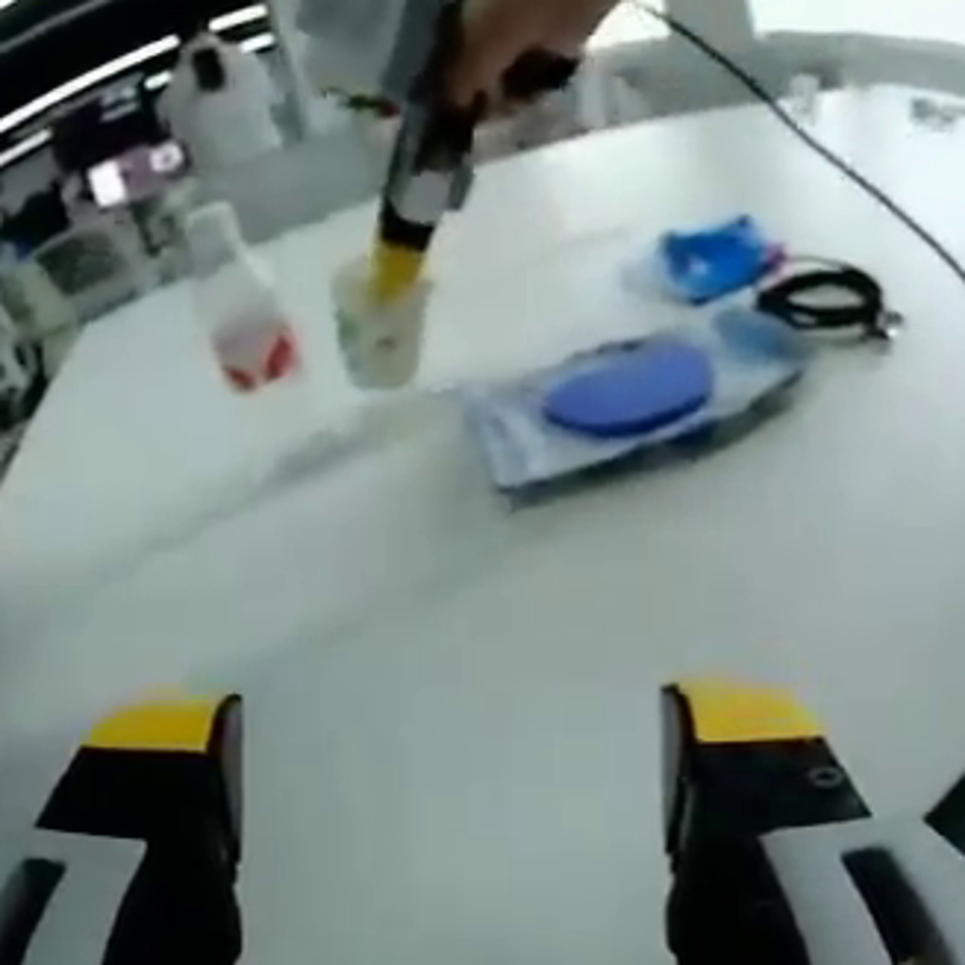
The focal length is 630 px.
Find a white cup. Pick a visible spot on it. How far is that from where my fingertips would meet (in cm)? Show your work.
Where the fingertips would meet: pixel (424, 669), depth ~ 12.4 cm
White cup: pixel (378, 330), depth ~ 38.3 cm
Forward = object depth - fingertip depth = 38.3 - 12.4 = 25.9 cm
Right of the fingertips ~ -3.4 cm
Down from the fingertips ~ -11.1 cm
Straight-line distance = sqrt(forward**2 + right**2 + down**2) = sqrt(25.9**2 + (-3.4)**2 + (-11.1)**2) = 28.4 cm
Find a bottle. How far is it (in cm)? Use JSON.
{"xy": [245, 322], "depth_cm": 35.9}
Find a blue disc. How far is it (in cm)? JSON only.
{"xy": [639, 389], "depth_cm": 35.8}
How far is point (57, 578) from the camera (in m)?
0.377
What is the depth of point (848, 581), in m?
0.218
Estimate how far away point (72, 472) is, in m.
0.517
